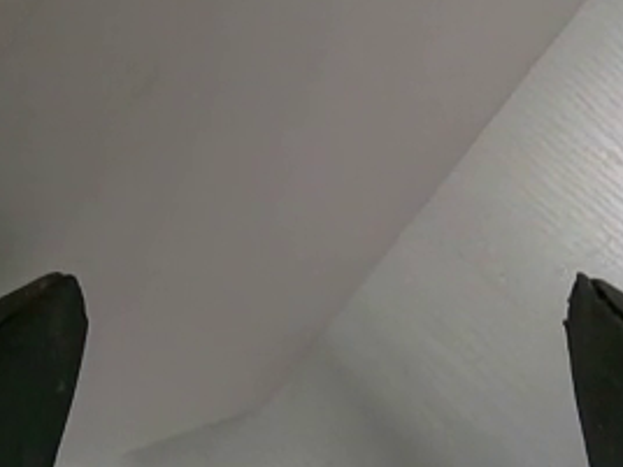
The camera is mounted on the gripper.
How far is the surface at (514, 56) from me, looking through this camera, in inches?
11.5 inches
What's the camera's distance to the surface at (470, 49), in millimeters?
255 millimeters
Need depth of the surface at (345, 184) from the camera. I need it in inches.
9.9 inches
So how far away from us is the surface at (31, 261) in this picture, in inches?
6.2 inches
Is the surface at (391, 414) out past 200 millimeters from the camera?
yes
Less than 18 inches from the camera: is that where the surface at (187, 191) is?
yes
